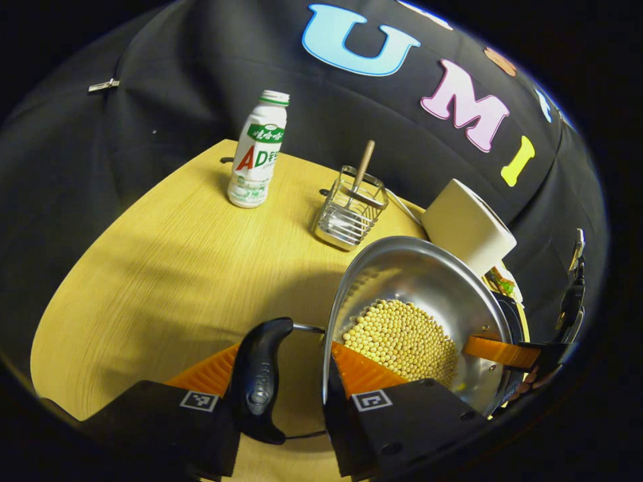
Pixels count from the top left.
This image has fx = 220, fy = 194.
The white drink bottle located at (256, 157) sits 0.255m from the camera.
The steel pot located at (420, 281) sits 0.236m from the camera.
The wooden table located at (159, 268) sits 0.179m from the camera.
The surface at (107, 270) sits 0.139m from the camera.
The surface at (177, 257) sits 0.200m from the camera.
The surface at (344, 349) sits 0.119m from the camera.
